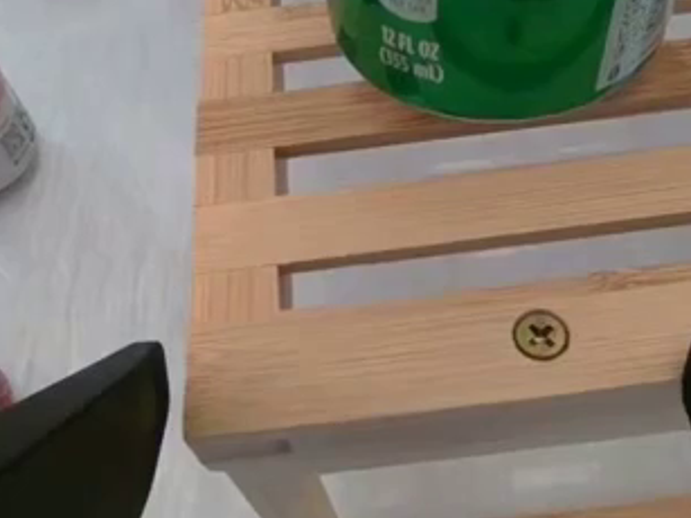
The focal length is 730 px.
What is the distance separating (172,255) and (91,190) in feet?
0.206

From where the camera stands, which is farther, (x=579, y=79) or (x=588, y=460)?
(x=588, y=460)

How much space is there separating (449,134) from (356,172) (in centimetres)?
21.0

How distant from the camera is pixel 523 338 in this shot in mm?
117

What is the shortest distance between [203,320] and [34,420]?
51 millimetres

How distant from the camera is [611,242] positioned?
315mm

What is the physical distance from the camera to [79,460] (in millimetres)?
80

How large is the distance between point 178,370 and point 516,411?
0.705ft

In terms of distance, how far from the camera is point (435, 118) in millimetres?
146

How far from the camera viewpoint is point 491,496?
0.263m

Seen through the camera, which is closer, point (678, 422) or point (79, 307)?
point (678, 422)

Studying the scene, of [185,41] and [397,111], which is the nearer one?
[397,111]

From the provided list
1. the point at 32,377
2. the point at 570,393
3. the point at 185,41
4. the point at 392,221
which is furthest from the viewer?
the point at 185,41

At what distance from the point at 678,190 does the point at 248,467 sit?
0.091 m

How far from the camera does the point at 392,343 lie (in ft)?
0.394

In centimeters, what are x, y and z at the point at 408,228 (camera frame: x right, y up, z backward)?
(1.2, 0.6, -13.3)

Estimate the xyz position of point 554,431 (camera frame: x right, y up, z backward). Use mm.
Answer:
(36, -29, -123)

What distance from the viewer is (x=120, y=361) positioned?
3.77 inches

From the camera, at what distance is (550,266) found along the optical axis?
313 millimetres

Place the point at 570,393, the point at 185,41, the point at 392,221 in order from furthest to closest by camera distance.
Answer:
the point at 185,41
the point at 392,221
the point at 570,393

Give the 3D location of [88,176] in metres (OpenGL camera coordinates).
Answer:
(-0.129, 0.041, -0.373)

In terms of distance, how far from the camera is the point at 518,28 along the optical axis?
11.7 cm

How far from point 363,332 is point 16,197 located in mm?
303
